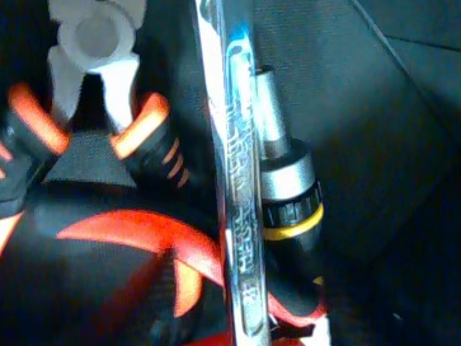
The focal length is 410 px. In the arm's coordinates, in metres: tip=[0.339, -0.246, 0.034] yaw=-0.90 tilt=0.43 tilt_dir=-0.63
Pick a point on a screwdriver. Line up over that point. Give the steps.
Screwdriver: pixel (282, 168)
Spot straight below the gripper: (244, 263)
Error right in the picture ≈ 0.019 m
Error up in the picture ≈ 0.013 m
Picture right, in the arm's axes = (cos(yaw), sin(yaw)) = (cos(-0.90), sin(-0.90)) = (0.622, -0.783)
Picture up, in the arm's axes = (-sin(yaw), cos(yaw)) = (0.783, 0.622)
Move = error right · picture right + error up · picture up = 0.019 · (0.622, -0.783) + 0.013 · (0.783, 0.622) = (0.022, -0.007) m
Goal = tip + move = (0.339, -0.246) + (0.022, -0.007) = (0.361, -0.253) m
Length of the move = √(0.022² + (-0.007)²) = 0.023 m
Lined up to begin with (within 0.02 m)? 0.023 ≥ 0.02, so no
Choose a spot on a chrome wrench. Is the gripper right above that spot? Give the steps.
Chrome wrench: pixel (231, 148)
Spot straight below the gripper: (244, 263)
Error right in the picture ≈ -0.002 m
Error up in the picture ≈ 0.028 m
Picture right, in the arm's axes = (cos(yaw), sin(yaw)) = (cos(-0.90), sin(-0.90)) = (0.622, -0.783)
Picture up, in the arm's axes = (-sin(yaw), cos(yaw)) = (0.783, 0.622)
Move = error right · picture right + error up · picture up = -0.002 · (0.622, -0.783) + 0.028 · (0.783, 0.622) = (0.021, 0.019) m
Goal = tip + move = (0.339, -0.246) + (0.021, 0.019) = (0.360, -0.227) m
Length of the move = √(0.021² + 0.019²) = 0.028 m
Lined up (within 0.02 m)? 0.028 ≥ 0.02, so no
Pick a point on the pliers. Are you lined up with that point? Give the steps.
Pliers: pixel (99, 33)
Spot straight below the gripper: (244, 263)
Error right in the picture ≈ -0.024 m
Error up in the picture ≈ 0.051 m
Picture right, in the arm's axes = (cos(yaw), sin(yaw)) = (cos(-0.90), sin(-0.90)) = (0.622, -0.783)
Picture up, in the arm's axes = (-sin(yaw), cos(yaw)) = (0.783, 0.622)
Move = error right · picture right + error up · picture up = -0.024 · (0.622, -0.783) + 0.051 · (0.783, 0.622) = (0.025, 0.051) m
Goal = tip + move = (0.339, -0.246) + (0.025, 0.051) = (0.364, -0.195) m
Length of the move = √(0.025² + 0.051²) = 0.057 m
Lined up (within 0.02 m)? 0.057 ≥ 0.02, so no
